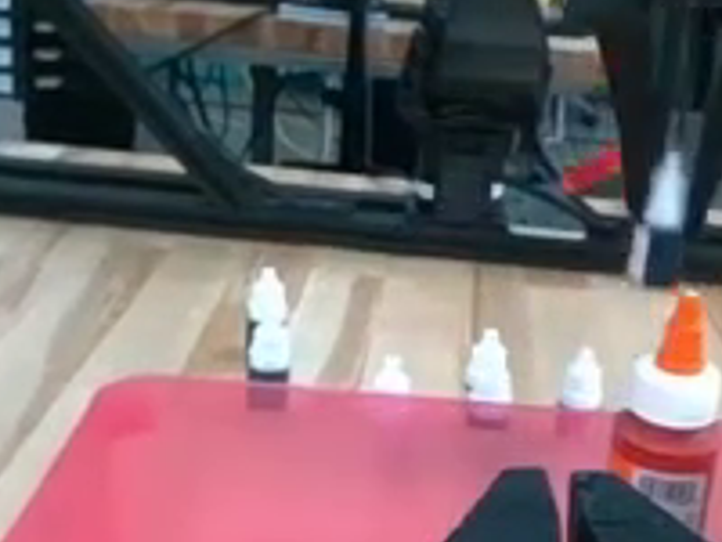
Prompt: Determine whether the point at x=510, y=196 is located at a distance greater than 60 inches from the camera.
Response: No.

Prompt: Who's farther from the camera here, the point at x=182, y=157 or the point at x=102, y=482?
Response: The point at x=182, y=157.

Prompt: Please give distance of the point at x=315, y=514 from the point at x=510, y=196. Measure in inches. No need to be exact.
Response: Approximately 17 inches.

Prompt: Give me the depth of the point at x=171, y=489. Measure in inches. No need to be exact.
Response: Approximately 16 inches.

